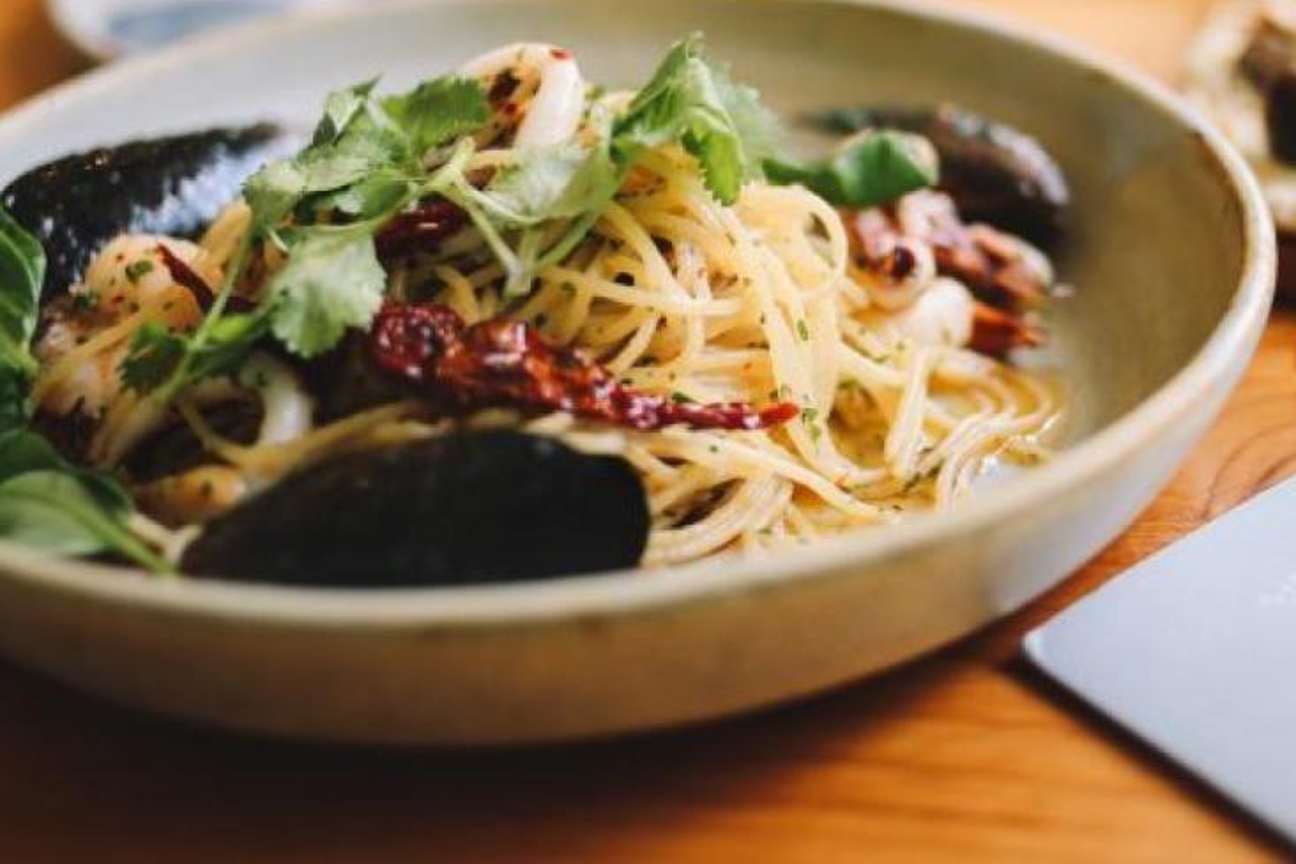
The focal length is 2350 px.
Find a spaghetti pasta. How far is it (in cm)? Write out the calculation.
Pixel: (593, 304)
Endpoints: (55, 304), (1033, 334)
Apparent size = √((1033 − 55)² + (334 − 304)²) = 978 px
Actual size ≈ 15.7 cm
Distance = focal length × actual size ÷ apparent size = 2350 × 15.7 ÷ 978 = 37.7 cm
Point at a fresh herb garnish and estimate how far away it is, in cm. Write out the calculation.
Pixel: (865, 168)
Endpoints: (768, 179), (934, 159)
Apparent size = √((934 − 768)² + (179 − 159)²) = 167 px
Actual size ≈ 3.1 cm
Distance = focal length × actual size ÷ apparent size = 2350 × 3.1 ÷ 167 = 43.6 cm
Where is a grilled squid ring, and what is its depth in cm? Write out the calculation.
Pixel: (540, 89)
Endpoints: (497, 48), (575, 131)
Apparent size = √((575 − 497)² + (131 − 48)²) = 114 px
Actual size ≈ 1.9 cm
Distance = focal length × actual size ÷ apparent size = 2350 × 1.9 ÷ 114 = 39.2 cm
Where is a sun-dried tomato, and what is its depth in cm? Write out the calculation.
Pixel: (529, 371)
Endpoints: (370, 336), (789, 419)
Apparent size = √((789 − 370)² + (419 − 336)²) = 427 px
Actual size ≈ 6.4 cm
Distance = focal length × actual size ÷ apparent size = 2350 × 6.4 ÷ 427 = 35.2 cm
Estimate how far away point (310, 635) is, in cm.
29.4
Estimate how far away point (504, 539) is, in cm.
32.1
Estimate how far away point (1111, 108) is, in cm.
43.8
